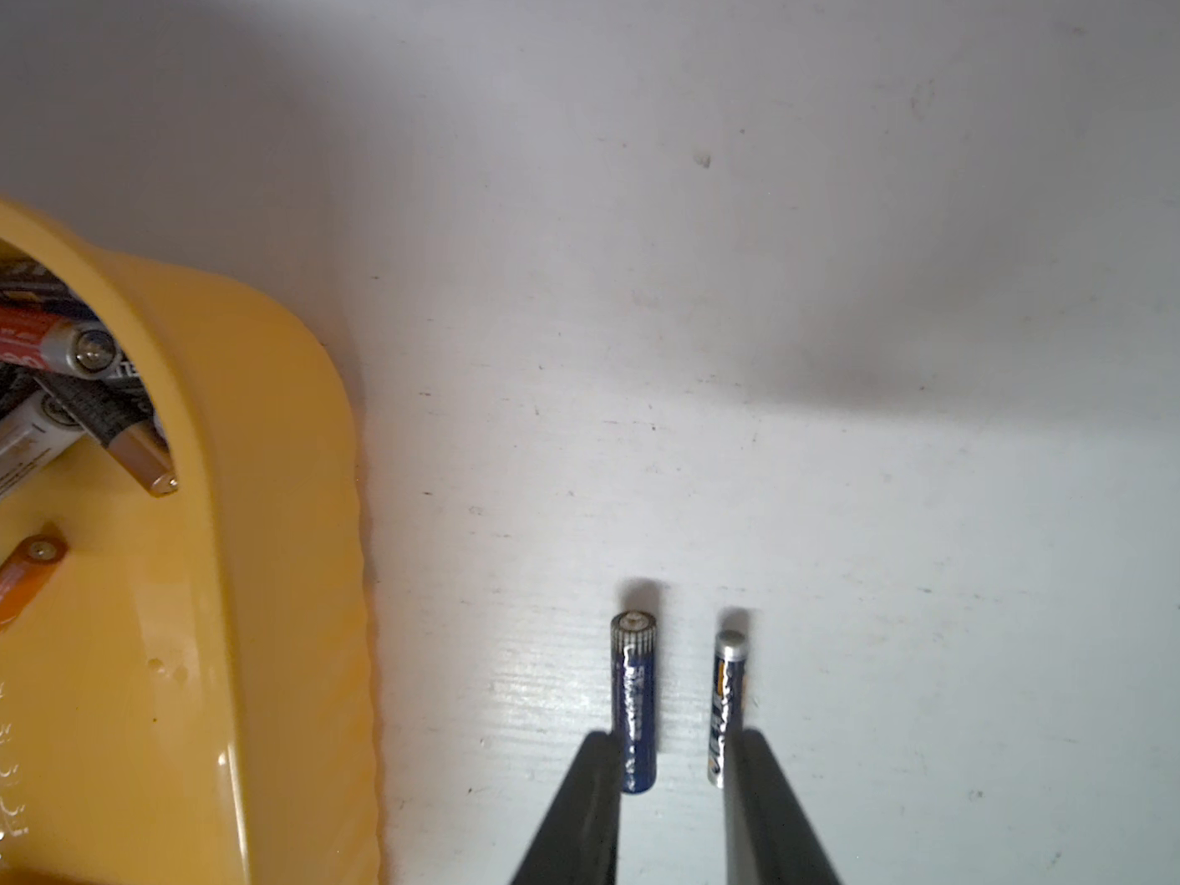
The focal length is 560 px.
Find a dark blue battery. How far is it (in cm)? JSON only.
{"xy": [633, 628], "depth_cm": 15.5}
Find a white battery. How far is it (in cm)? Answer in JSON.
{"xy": [26, 440], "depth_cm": 15.3}
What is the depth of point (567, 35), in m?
0.142
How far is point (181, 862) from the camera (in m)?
0.187
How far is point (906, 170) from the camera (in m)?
0.142
